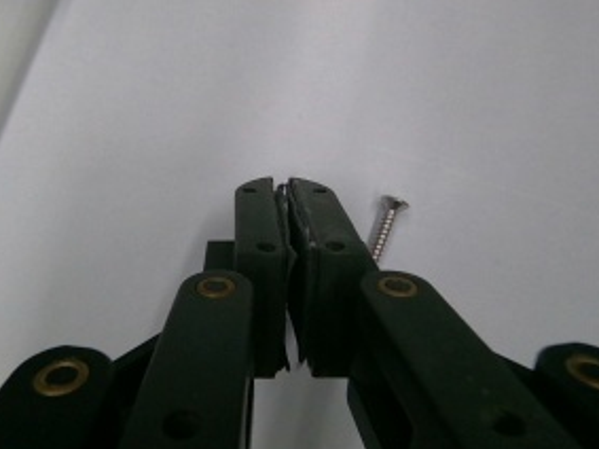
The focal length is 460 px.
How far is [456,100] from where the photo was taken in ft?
0.422

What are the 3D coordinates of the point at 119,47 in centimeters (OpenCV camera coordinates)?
(-4.9, -4.8, 12.0)

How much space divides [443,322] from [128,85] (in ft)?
0.322

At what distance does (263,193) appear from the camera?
9.7 cm

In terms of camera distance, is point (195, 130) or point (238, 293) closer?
point (238, 293)

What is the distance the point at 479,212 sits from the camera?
0.123 metres

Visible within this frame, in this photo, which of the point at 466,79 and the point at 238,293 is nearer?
the point at 238,293

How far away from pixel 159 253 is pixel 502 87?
0.102 meters

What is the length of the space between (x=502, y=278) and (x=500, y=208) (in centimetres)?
1.8

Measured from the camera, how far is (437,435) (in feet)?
0.168

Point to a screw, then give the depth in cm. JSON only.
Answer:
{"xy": [382, 223], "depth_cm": 11.8}

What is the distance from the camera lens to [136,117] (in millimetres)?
117

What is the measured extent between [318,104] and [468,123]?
4.0 cm

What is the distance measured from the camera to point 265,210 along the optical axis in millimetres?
91

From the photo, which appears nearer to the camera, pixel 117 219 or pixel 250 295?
pixel 250 295

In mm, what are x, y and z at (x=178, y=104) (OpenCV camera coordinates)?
(-32, -32, 119)

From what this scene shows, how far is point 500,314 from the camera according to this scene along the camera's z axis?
0.119 metres

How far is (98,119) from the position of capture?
11.5 centimetres
